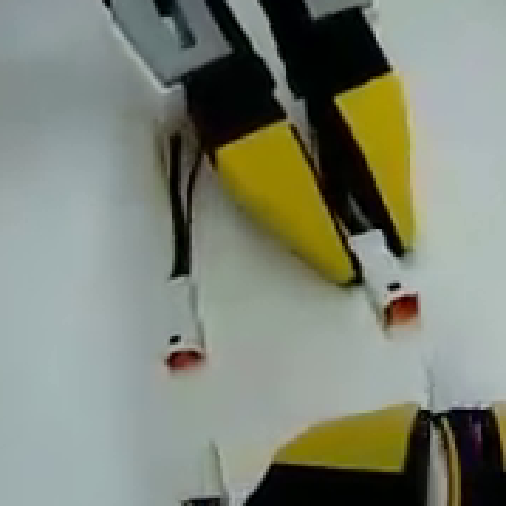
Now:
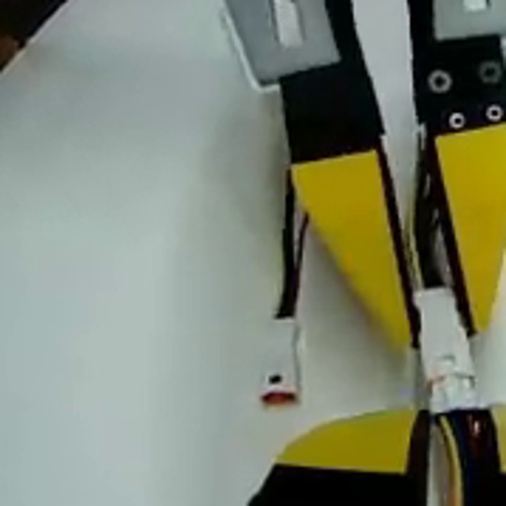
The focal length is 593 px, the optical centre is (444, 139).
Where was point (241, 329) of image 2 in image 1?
[153, 299]
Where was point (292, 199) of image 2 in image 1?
[185, 168]
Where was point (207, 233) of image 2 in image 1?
[111, 213]
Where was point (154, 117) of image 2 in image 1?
[47, 115]
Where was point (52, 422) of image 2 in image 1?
out of view
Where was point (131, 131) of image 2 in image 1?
[27, 133]
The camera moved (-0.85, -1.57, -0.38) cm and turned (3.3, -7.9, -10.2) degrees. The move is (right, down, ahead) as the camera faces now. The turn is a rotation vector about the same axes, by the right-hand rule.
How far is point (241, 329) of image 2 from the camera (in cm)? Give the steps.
In image 1: (153, 299)
Lens distortion: too large to triangulate
Estimated depth: about 16.7 cm
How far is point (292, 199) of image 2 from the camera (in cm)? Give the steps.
In image 1: (185, 168)
Lens distortion: too large to triangulate
Estimated depth: about 21.5 cm
